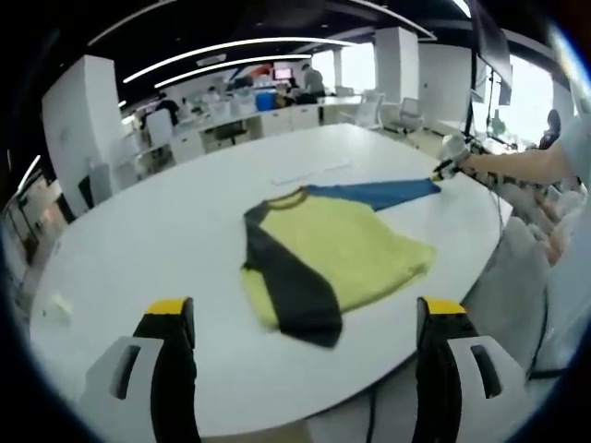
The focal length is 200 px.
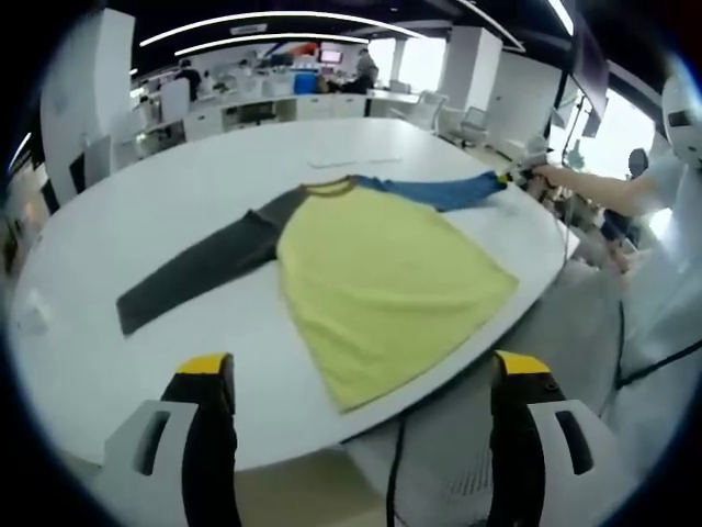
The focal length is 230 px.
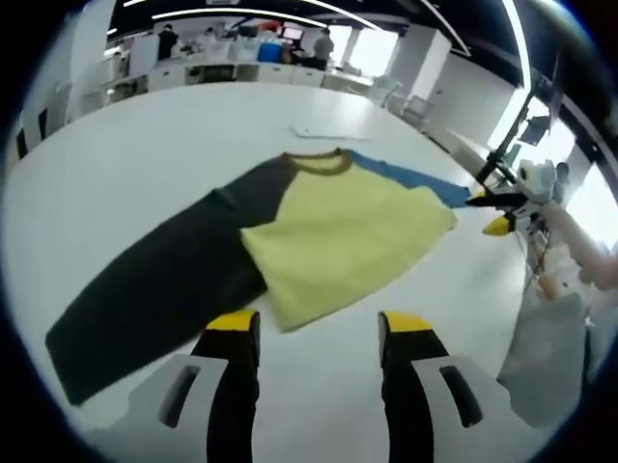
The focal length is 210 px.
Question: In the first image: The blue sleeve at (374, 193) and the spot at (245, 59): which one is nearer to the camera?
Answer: The blue sleeve at (374, 193)

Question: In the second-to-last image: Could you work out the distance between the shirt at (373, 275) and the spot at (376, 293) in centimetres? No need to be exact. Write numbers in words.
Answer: Three centimetres

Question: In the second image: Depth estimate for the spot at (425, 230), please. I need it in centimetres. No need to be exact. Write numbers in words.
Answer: Forty-four centimetres

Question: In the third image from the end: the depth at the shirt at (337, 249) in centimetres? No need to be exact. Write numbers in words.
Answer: Thirty-nine centimetres

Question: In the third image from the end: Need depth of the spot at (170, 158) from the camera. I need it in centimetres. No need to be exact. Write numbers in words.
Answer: Three hundred fifty-six centimetres

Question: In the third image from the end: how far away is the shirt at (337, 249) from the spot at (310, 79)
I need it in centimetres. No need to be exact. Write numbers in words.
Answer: Four hundred ninety-nine centimetres

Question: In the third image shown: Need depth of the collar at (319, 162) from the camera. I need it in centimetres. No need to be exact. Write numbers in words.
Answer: Thirty-four centimetres

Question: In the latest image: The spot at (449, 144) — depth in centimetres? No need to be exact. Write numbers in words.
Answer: Three hundred seventy-nine centimetres

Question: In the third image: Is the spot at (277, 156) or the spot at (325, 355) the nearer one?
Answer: The spot at (325, 355)

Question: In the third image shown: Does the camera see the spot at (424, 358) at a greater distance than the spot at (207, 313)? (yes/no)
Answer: No

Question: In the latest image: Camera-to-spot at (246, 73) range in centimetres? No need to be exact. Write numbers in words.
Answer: One hundred eighty-nine centimetres

